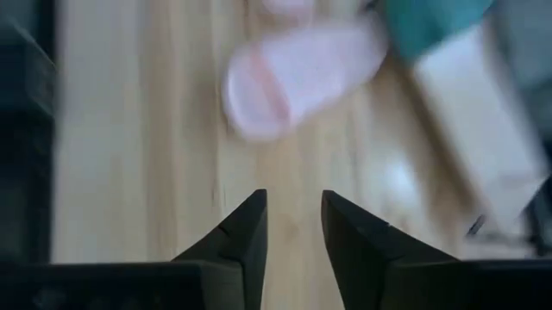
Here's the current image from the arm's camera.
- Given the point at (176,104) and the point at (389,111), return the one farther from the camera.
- the point at (389,111)
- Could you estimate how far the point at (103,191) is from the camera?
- 24.5 centimeters
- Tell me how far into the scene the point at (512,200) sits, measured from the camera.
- 44.0 centimeters
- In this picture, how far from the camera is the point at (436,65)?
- 42.0 centimeters
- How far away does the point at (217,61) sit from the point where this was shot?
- 31.5 centimeters
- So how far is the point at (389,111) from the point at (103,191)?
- 37.9 centimeters
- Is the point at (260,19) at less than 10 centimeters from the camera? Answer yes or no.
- no
